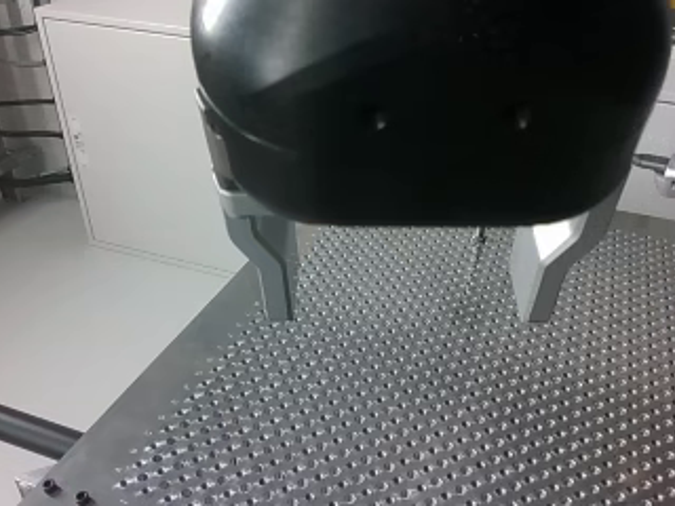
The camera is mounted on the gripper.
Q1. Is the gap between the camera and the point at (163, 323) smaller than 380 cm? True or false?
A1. true

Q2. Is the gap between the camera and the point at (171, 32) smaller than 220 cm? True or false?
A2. true

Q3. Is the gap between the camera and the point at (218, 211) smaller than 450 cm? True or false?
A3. true

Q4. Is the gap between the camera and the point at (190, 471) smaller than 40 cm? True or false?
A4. false

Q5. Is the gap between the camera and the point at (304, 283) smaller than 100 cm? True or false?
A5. true

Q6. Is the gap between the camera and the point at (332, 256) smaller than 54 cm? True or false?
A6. false

